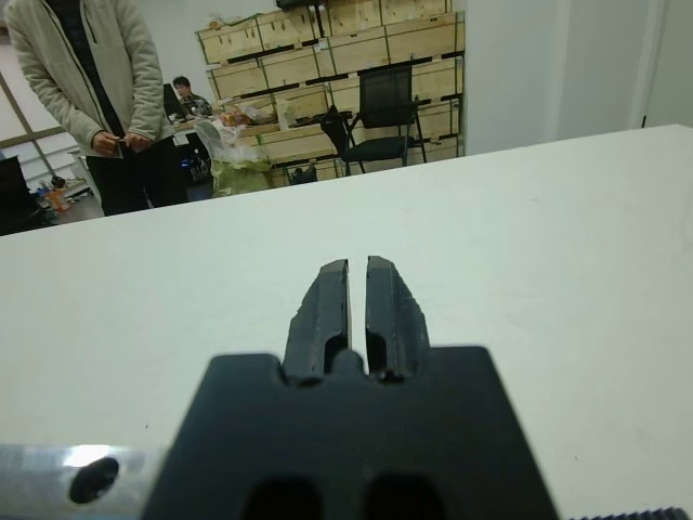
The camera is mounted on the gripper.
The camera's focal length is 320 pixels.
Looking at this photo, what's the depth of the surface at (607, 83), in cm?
approx. 233.2 centimeters
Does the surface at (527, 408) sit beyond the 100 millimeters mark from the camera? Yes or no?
yes
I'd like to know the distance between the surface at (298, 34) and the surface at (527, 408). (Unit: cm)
approx. 331.4 centimeters
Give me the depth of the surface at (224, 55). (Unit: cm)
approx. 283.6 centimeters
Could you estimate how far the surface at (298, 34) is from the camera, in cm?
approx. 266.2 centimeters
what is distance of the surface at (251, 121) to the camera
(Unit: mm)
approx. 2946 millimeters
